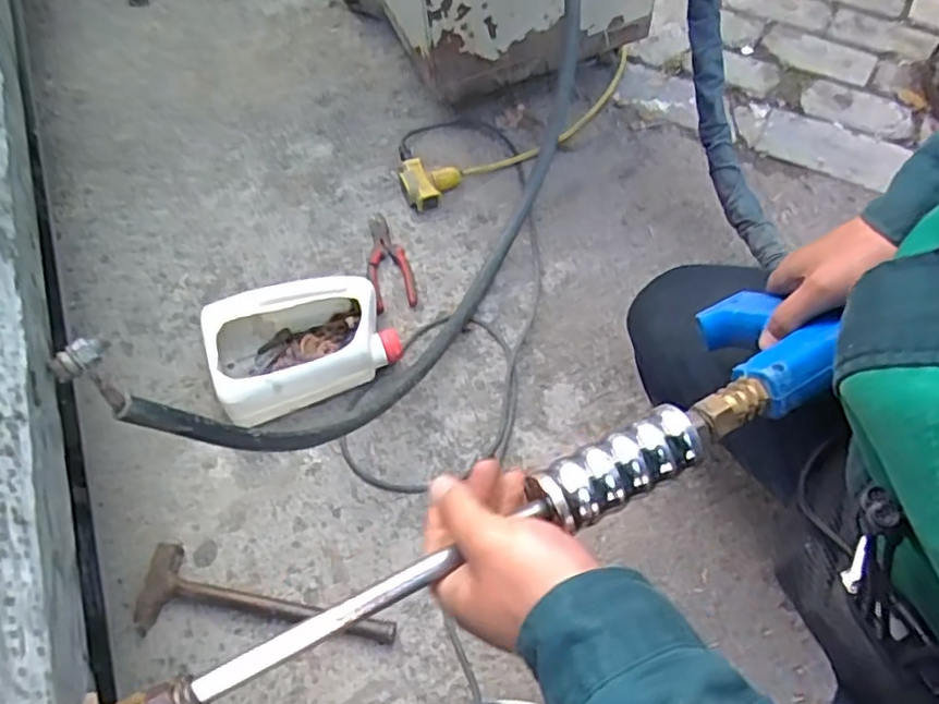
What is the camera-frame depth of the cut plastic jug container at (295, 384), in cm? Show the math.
Opposite edges: (217, 400), (396, 331)
Actual span across the view ≈ 25.0 cm
Apparent span = √((396 - 217)² + (400 - 331)²) = 192 px
Focal length ≈ 700 px
Depth = focal length × actual span / apparent span = 700 × 25.0 / 192 = 91.1 cm
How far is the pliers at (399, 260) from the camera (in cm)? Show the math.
Opposite edges: (385, 220), (408, 305)
Actual span across the view ≈ 12.8 cm
Apparent span = √((408 - 385)² + (305 - 220)²) = 88 px
Depth = focal length × actual span / apparent span = 700 × 12.8 / 88 = 101.8 cm
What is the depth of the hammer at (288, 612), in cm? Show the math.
Opposite edges: (133, 617), (396, 625)
Actual span across the view ≈ 29.1 cm
Apparent span = √((396 - 133)² + (625 - 617)²) = 263 px
Depth = focal length × actual span / apparent span = 700 × 29.1 / 263 = 77.5 cm
